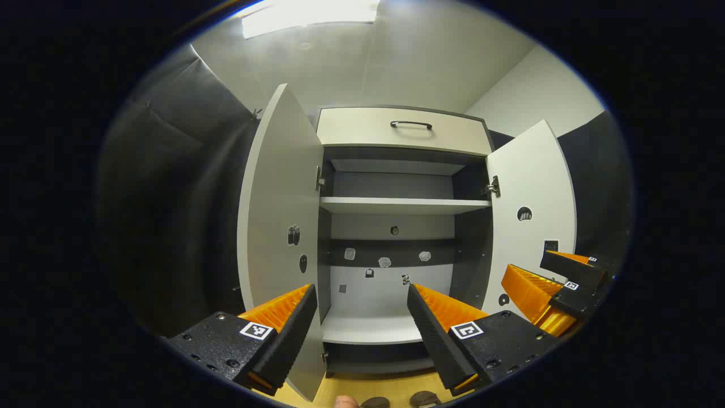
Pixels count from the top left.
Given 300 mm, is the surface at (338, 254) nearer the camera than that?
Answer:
no
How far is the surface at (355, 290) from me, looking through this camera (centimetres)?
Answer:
60.4 cm
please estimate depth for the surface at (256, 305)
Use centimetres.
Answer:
15.1 cm
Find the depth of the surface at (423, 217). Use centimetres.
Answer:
62.9 cm
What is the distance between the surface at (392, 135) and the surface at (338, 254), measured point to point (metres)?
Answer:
0.470 m
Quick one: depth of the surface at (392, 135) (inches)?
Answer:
16.6 in
